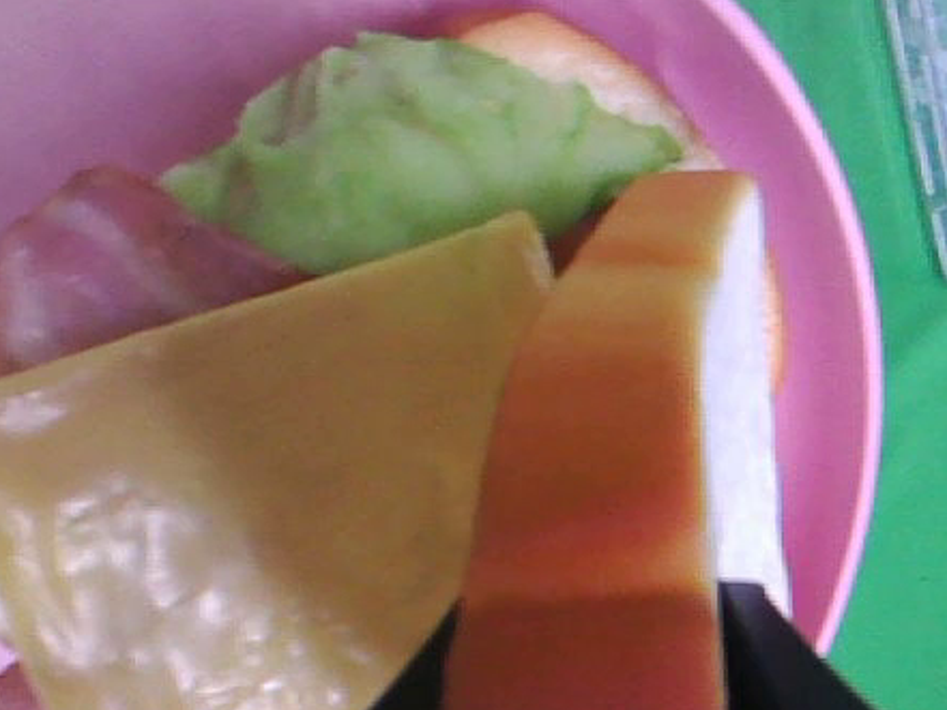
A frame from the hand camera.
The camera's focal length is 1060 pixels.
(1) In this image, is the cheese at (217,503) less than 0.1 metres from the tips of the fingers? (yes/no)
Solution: yes
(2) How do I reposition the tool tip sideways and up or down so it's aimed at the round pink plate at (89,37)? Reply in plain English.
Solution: 0.071 metres to the left and 0.064 metres up should do it.
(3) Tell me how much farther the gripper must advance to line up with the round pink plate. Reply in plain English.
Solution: 0.056 metres forward.
